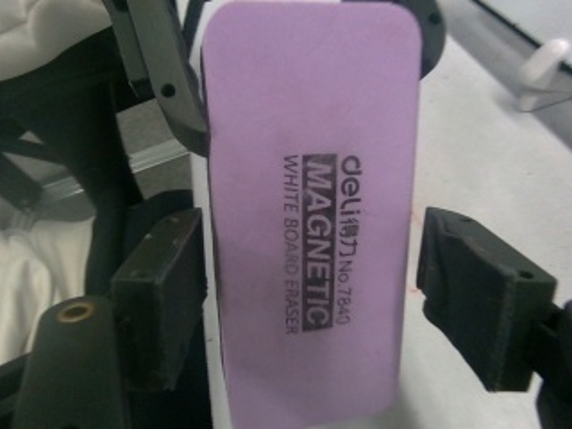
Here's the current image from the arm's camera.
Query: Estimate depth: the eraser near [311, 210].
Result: 8.8 centimeters.
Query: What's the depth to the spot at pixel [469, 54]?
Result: 24.6 centimeters.
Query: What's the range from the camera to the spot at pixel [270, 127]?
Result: 8.3 centimeters.
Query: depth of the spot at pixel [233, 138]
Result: 8.3 centimeters.
